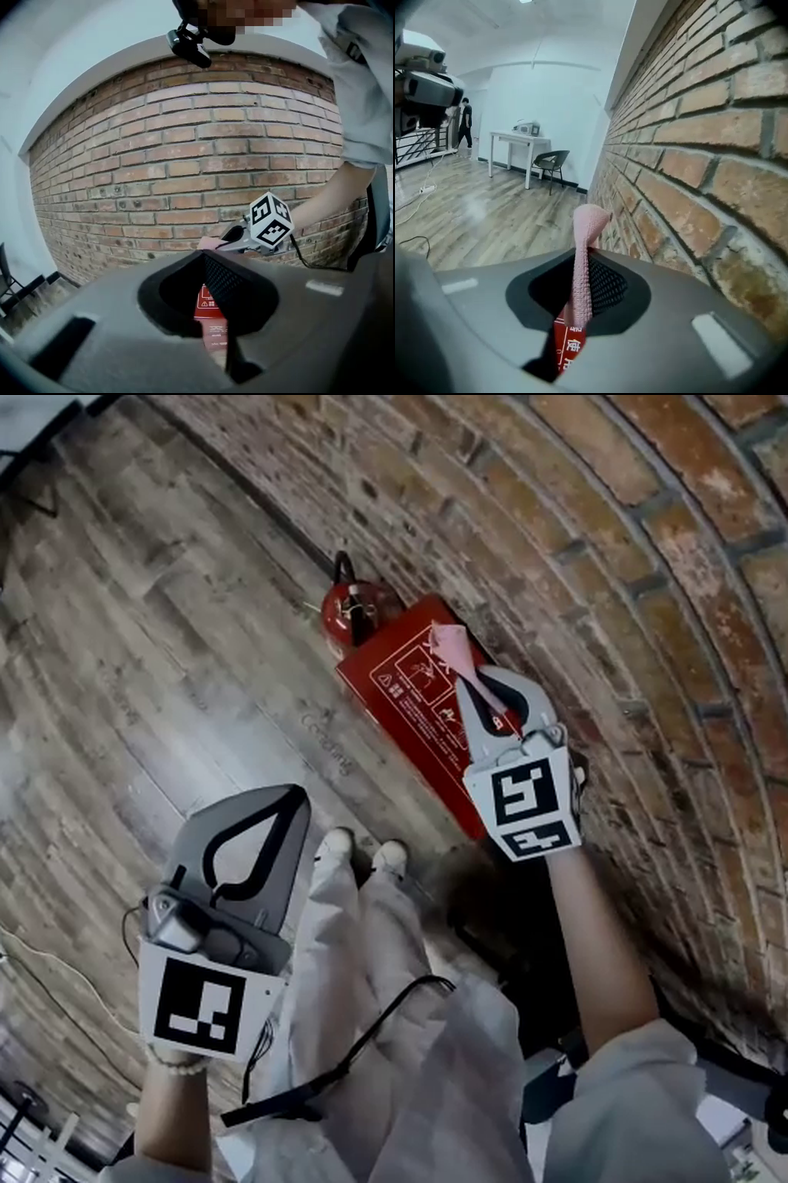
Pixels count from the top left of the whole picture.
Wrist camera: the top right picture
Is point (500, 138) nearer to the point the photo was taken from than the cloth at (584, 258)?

No

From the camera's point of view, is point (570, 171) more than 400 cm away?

No

